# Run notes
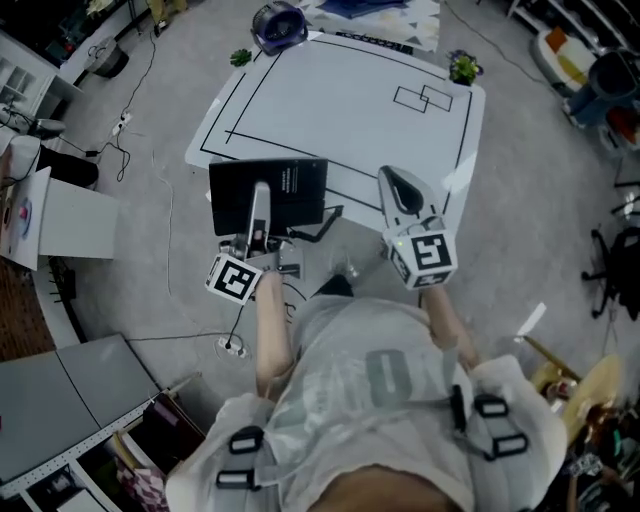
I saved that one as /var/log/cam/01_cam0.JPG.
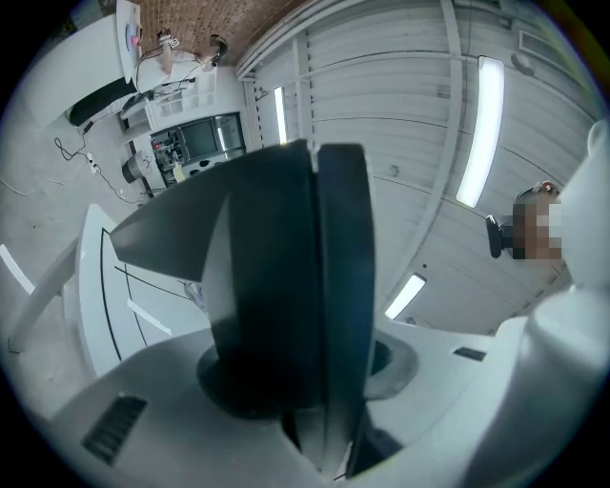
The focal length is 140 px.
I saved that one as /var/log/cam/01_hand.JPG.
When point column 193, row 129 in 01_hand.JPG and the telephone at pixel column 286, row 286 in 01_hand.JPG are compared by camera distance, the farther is point column 193, row 129 in 01_hand.JPG.
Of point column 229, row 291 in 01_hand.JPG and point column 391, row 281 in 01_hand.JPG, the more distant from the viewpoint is point column 391, row 281 in 01_hand.JPG.
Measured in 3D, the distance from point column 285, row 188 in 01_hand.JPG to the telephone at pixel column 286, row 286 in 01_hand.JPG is 0.064 m.
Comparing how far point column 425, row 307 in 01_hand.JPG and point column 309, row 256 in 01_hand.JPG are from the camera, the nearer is point column 309, row 256 in 01_hand.JPG.
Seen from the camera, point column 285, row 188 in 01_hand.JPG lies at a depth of 0.091 m.
